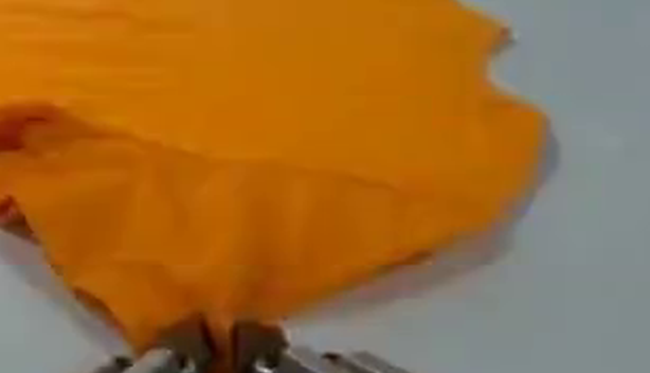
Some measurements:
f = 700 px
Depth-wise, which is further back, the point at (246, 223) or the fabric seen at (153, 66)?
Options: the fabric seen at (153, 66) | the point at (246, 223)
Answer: the fabric seen at (153, 66)
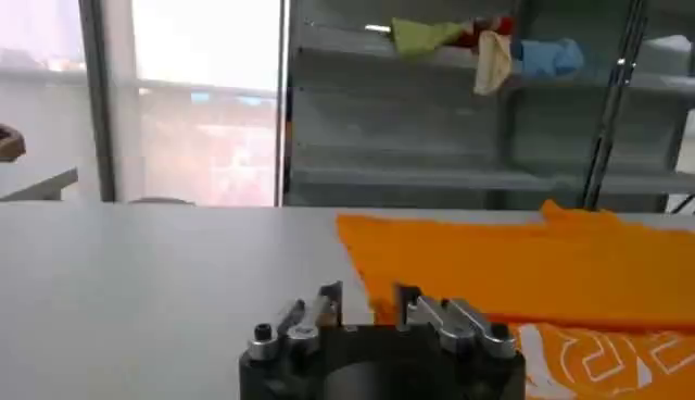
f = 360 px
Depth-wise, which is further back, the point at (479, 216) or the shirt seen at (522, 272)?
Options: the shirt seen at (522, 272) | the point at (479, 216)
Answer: the point at (479, 216)
